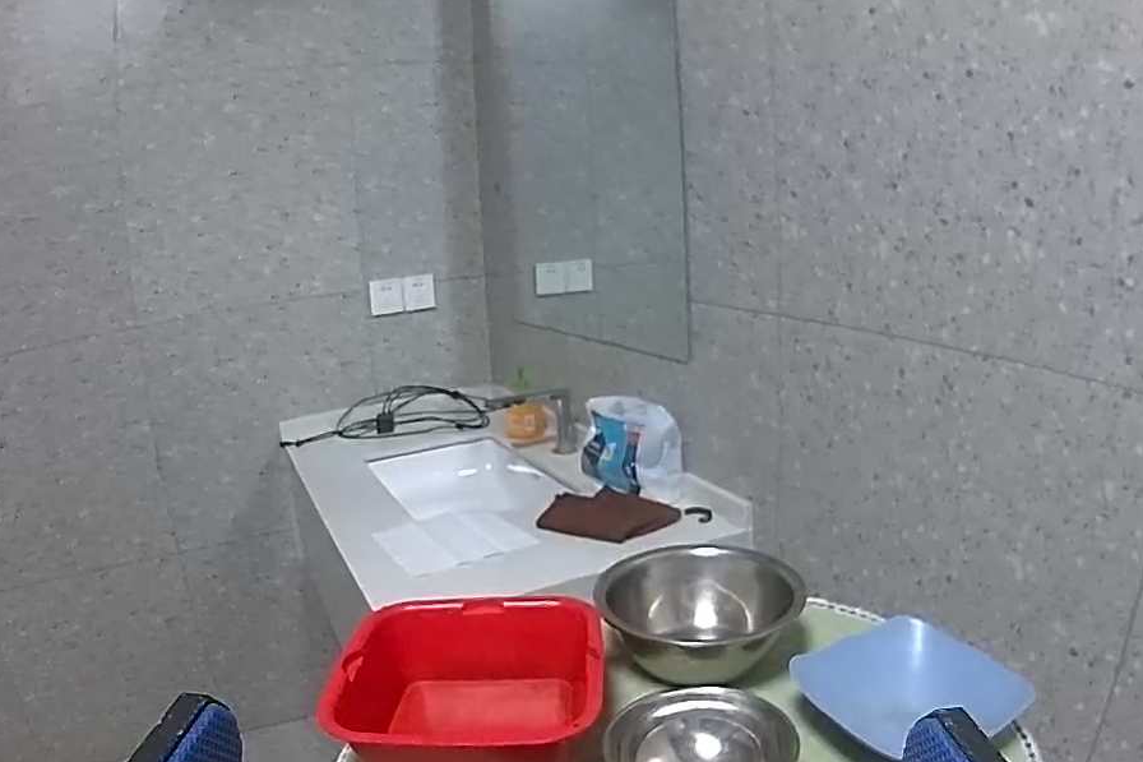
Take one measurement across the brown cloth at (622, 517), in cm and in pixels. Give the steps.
Actual size ≈ 20.8 cm
Endpoints: (549, 506), (671, 525)
Size in pixels = √((671 − 549)² + (525 − 506)²) = 123 px
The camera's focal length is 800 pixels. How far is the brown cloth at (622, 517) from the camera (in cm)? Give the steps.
Depth = focal length × actual size / size in pixels = 800 × 20.8 / 123 = 135.3 cm
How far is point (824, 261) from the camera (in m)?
0.99
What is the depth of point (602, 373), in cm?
160.6
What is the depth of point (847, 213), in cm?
93.8
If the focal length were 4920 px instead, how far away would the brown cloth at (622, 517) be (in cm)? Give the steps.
Depth = focal length × actual size / size in pixels = 4920 × 20.8 / 123 = 832.0 cm
